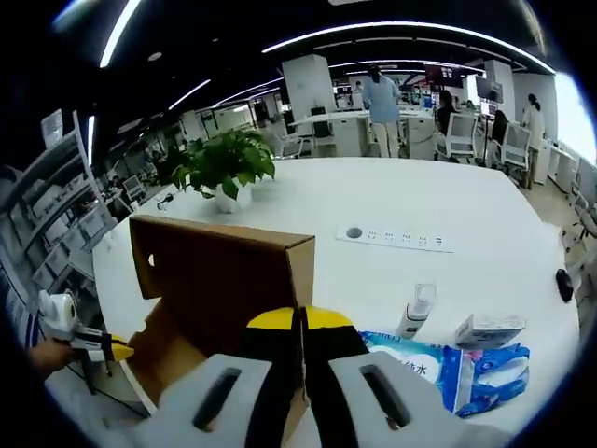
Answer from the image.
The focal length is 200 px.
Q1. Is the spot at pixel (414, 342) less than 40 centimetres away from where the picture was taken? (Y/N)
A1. Y

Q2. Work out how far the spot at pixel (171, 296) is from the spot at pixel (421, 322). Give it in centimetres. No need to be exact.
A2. 37

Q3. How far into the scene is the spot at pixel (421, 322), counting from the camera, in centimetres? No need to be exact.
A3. 18

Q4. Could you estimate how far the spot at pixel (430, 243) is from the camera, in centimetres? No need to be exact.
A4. 37

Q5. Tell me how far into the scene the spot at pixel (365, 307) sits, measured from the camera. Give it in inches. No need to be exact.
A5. 12

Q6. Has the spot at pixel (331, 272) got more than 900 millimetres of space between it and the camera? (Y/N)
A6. N

